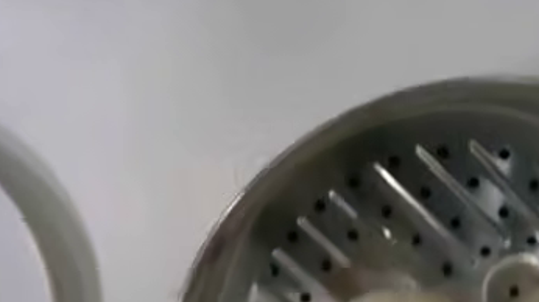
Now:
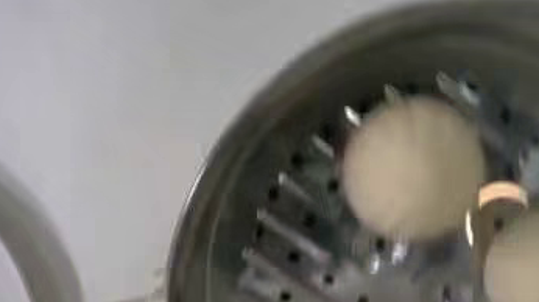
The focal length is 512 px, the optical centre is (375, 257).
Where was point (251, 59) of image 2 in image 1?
[290, 82]
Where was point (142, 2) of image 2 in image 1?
[191, 17]
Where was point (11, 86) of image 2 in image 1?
[59, 86]
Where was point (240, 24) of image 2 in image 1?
[283, 47]
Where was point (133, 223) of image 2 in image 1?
[157, 229]
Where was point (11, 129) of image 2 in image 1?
[53, 127]
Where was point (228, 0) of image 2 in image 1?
[274, 23]
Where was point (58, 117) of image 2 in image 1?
[99, 120]
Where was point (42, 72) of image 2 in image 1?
[89, 75]
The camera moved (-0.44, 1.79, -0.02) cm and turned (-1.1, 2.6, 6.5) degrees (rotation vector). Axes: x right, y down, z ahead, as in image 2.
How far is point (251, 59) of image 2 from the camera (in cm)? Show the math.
Same point in image 1: (290, 82)
Lens distortion: small
With the camera's turn undone = (290, 82) rotated by (1.1, -2.6, -6.5) degrees = (245, 82)
Disparity in y = 82 - 59 = 23 px
Pixels from centre = 82 - 257 = -175 px
Depth = (focal length × move down - pixels from centre × move ahead) / disparity = (512 × 1.79 - (-175) × (-0.02)) / 23 = (916.48 - 3.5) / 23 = 912.98 / 23 = 39.7 cm
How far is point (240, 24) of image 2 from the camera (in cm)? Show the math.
Same point in image 1: (283, 47)
Lens distortion: small
With the camera's turn undone = (283, 47) rotated by (1.1, -2.6, -6.5) degrees = (234, 47)
Disparity in y = 47 - 24 = 23 px
Pixels from centre = 47 - 257 = -210 px
Depth = (focal length × move down - pixels from centre × move ahead) / disparity = (512 × 1.79 - (-210) × (-0.02)) / 23 = (916.48 - 4.2) / 23 = 912.28 / 23 = 39.7 cm
